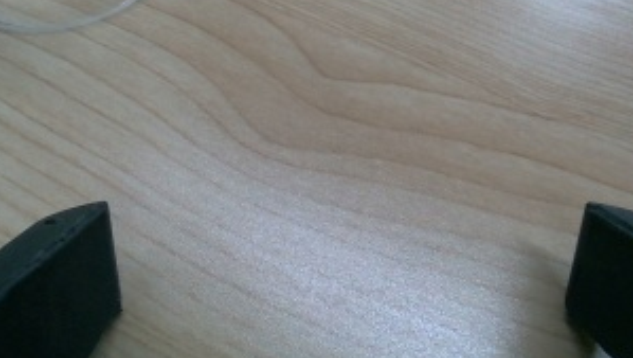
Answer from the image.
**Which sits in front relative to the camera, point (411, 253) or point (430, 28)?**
Point (411, 253)

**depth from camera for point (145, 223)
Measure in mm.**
105 millimeters

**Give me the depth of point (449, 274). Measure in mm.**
102 millimeters

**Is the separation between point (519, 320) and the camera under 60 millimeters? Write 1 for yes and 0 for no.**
0

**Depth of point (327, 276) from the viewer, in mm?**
101 millimeters

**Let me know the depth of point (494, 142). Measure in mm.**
117 millimeters

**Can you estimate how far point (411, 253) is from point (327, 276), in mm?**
20 millimeters

